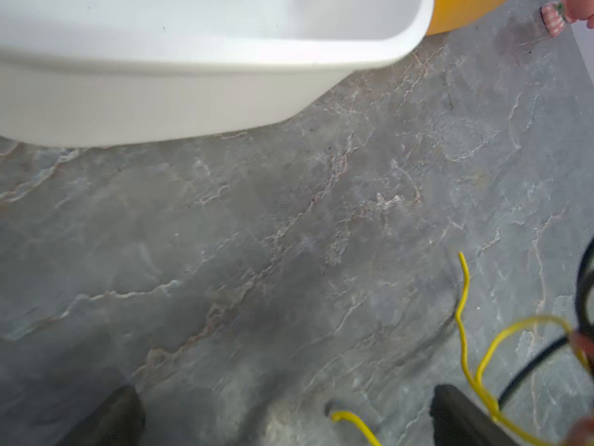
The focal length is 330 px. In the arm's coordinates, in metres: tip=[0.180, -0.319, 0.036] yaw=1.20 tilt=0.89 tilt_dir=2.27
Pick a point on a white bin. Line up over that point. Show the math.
White bin: at (89, 38)
Spot straight below the gripper: (238, 394)
Gap right in the image ≈ -0.057 m
Gap up in the image ≈ 0.063 m
Image right, in the arm's axes = (cos(yaw), sin(yaw)) = (cos(1.20), sin(1.20)) = (0.362, 0.932)
Image up, in the arm's axes = (-sin(yaw), cos(yaw)) = (-0.932, 0.362)
Move = gap right · image right + gap up · image up = -0.057 · (0.362, 0.932) + 0.063 · (-0.932, 0.362) = (-0.079, -0.030) m
Goal = tip + move = (0.180, -0.319) + (-0.079, -0.030) = (0.101, -0.349) m
Distance to move = √((-0.079)² + (-0.030)²) = 0.085 m
Lined up before the move (within 0.02 m)? 0.085 ≥ 0.02, so no
